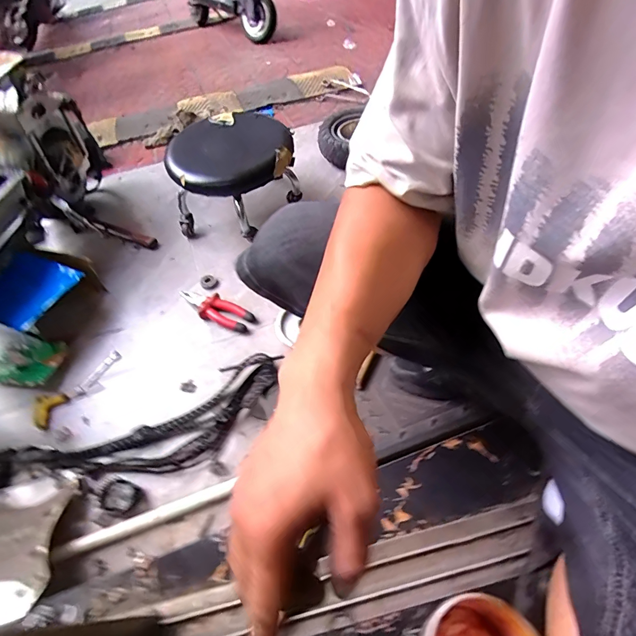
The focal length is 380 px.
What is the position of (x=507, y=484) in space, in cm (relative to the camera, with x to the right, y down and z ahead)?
(28.2, 24.7, 56.9)

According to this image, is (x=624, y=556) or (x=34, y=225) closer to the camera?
(x=624, y=556)

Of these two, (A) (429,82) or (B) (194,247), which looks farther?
(B) (194,247)

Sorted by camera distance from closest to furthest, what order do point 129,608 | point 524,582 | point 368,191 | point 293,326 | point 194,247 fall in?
point 368,191
point 524,582
point 129,608
point 293,326
point 194,247

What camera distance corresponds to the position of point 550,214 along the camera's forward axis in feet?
0.718

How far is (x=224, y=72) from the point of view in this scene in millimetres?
2050

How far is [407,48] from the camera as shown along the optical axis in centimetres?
26.2

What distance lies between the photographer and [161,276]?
0.980 meters

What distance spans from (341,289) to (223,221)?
2.979 feet

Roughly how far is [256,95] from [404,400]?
1.461 meters

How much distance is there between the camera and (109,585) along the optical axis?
531 mm

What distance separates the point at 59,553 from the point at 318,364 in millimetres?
652

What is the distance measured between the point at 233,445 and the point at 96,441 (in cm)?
26.8

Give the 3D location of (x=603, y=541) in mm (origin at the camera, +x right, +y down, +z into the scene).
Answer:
(199, 155, 266)

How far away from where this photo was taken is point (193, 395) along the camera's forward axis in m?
0.779

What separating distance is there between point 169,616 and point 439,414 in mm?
482

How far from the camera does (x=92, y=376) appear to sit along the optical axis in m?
0.822

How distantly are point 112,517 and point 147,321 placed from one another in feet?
1.363

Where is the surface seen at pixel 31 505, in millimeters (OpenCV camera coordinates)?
(-495, 323, 660)

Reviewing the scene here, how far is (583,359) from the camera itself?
0.235 m

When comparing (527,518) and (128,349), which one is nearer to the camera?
(527,518)

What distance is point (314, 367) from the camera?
257 mm

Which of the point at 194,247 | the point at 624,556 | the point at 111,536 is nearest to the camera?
the point at 624,556
